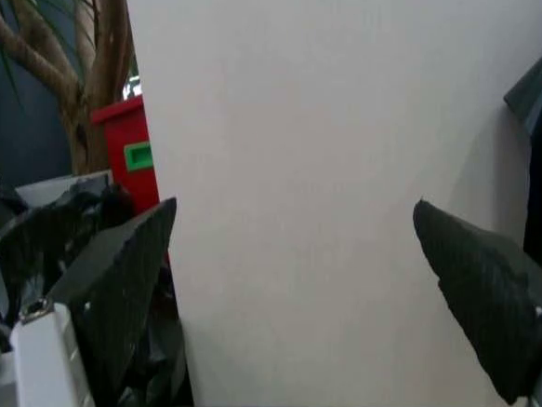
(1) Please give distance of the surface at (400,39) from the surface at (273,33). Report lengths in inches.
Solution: 6.5 inches.
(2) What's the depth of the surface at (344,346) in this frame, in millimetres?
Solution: 451 millimetres.
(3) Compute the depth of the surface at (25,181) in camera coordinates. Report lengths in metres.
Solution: 0.863 metres.
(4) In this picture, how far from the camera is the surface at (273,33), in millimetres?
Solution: 405 millimetres.
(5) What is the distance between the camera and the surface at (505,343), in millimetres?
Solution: 78 millimetres.
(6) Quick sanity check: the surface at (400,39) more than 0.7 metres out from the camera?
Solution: No.
